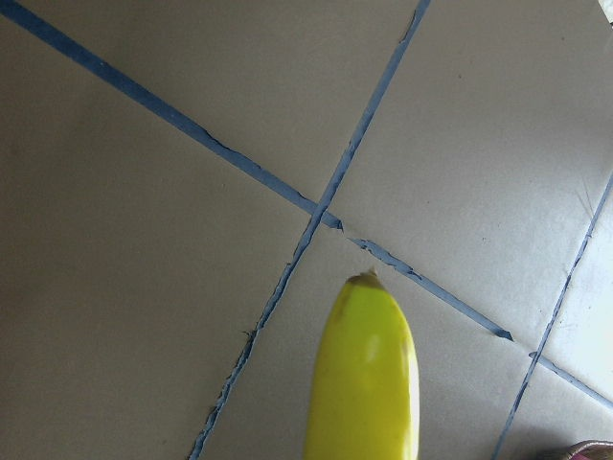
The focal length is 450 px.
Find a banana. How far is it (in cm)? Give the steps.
Location: (365, 388)
Edges: (315, 365), (417, 365)
Size in the image = 417 − 315 = 102 px
Physical size ≈ 3.2 cm
Distance = focal length × physical size ÷ size in the image = 450 × 3.2 ÷ 102 = 14.1 cm
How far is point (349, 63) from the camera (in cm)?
35.6
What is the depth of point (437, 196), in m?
0.43
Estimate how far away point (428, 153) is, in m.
0.42
